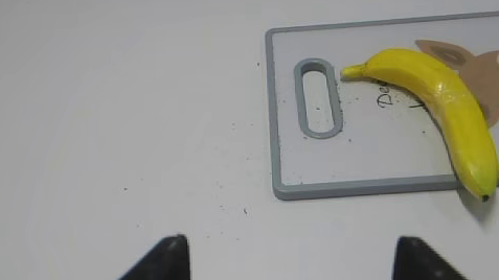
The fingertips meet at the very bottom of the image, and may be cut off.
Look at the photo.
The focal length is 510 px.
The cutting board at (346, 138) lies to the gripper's right.
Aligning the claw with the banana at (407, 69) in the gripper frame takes 4.4 inches to the right and 1.4 inches down.
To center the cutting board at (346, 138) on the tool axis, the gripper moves 2.1 inches to the right and 3.5 inches down.
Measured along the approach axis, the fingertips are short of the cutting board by 13.1 inches.
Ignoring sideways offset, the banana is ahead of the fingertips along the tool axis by 14.6 inches.
